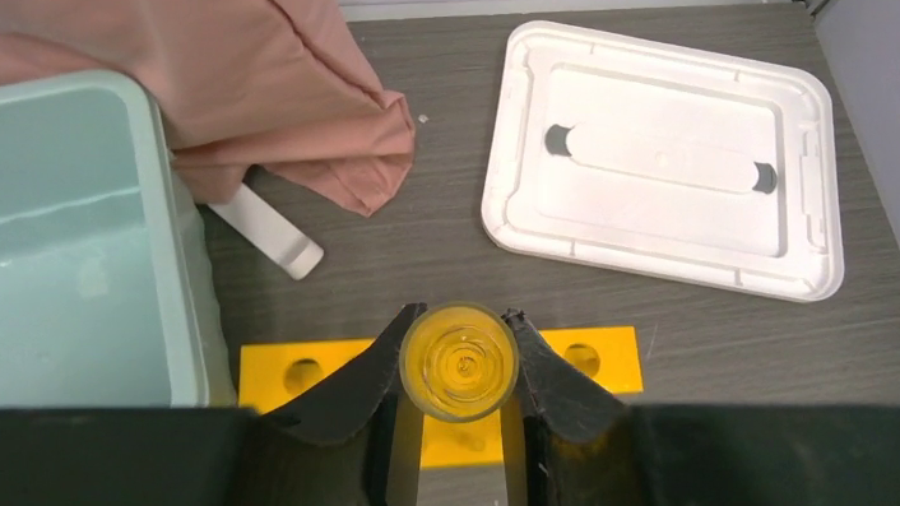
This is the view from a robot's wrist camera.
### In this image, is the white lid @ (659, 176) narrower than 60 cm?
yep

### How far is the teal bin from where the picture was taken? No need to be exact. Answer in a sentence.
The picture puts the teal bin at a depth of 39 cm.

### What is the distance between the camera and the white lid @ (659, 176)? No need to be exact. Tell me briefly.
The depth of the white lid @ (659, 176) is 46 cm.

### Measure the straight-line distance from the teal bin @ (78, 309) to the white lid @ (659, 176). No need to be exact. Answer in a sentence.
Measured point to point, the teal bin @ (78, 309) and the white lid @ (659, 176) are 46 cm apart.

